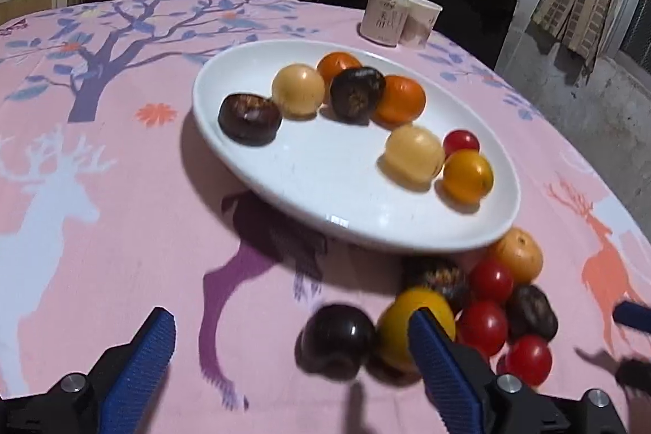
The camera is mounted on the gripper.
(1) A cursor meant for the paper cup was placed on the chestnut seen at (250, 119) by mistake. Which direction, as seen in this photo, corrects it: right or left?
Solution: Right.
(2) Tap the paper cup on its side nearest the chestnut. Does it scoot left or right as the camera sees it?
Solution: Right.
